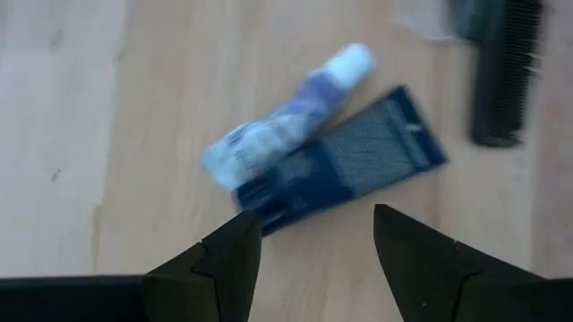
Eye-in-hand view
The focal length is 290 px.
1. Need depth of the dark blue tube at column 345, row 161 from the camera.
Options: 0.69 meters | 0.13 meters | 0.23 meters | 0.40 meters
0.13 meters
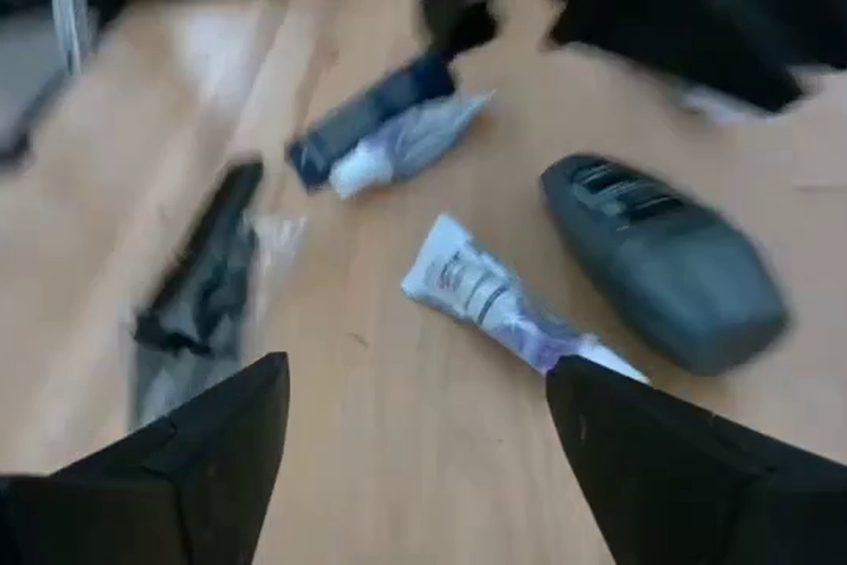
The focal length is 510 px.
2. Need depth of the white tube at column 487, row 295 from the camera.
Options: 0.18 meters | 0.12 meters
0.18 meters
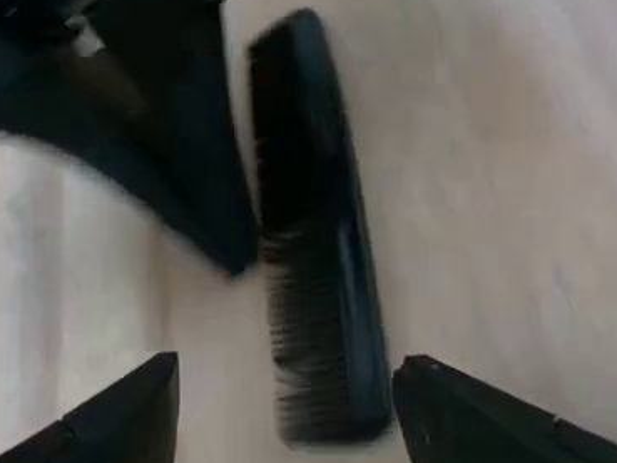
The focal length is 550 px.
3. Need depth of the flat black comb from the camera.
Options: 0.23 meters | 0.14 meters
0.14 meters
